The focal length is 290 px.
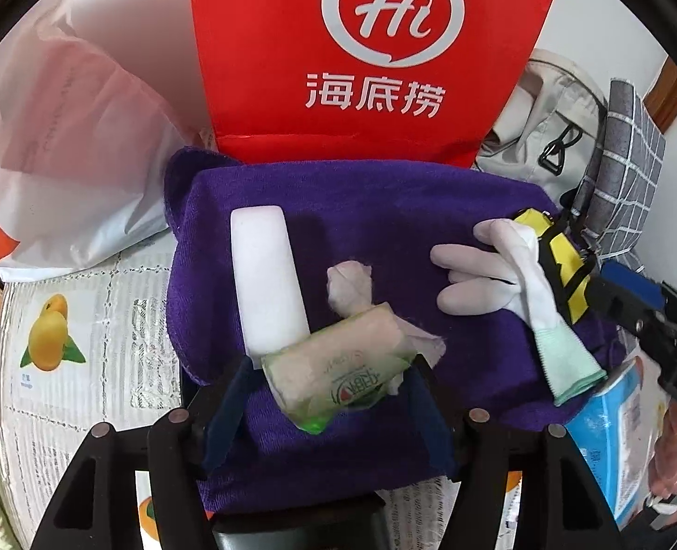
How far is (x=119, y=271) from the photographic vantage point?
17.2 cm

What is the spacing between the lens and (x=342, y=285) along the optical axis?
16.9 centimetres

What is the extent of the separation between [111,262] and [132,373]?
0.091 m

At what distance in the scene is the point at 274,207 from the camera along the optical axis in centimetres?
15.2

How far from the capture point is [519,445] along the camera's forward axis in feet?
0.202

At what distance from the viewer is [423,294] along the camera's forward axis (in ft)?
0.647

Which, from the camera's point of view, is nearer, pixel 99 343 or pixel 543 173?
pixel 99 343

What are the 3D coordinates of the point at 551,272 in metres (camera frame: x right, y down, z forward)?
(0.185, -0.004, 0.197)

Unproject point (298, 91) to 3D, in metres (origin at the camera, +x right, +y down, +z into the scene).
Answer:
(-0.024, -0.118, 0.155)

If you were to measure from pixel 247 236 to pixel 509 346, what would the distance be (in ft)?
0.651

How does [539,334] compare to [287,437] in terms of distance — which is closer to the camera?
[287,437]

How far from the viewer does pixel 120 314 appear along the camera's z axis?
159 mm

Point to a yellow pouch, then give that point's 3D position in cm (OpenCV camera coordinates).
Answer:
(562, 265), at (20.1, -1.1, 20.0)

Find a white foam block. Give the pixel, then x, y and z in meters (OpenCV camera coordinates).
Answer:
(266, 279), at (-0.034, 0.002, 0.132)

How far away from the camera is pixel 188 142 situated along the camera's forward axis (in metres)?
0.178

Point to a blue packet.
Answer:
(613,437)

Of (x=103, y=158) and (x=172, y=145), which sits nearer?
(x=103, y=158)

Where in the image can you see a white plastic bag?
(63, 148)

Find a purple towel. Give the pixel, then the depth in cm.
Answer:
(380, 204), 22.3 cm

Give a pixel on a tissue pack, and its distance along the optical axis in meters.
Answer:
(338, 372), 0.096 meters

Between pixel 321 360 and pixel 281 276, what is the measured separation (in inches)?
2.05

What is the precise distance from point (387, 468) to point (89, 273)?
9.89 inches

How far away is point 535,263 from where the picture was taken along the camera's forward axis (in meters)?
0.171
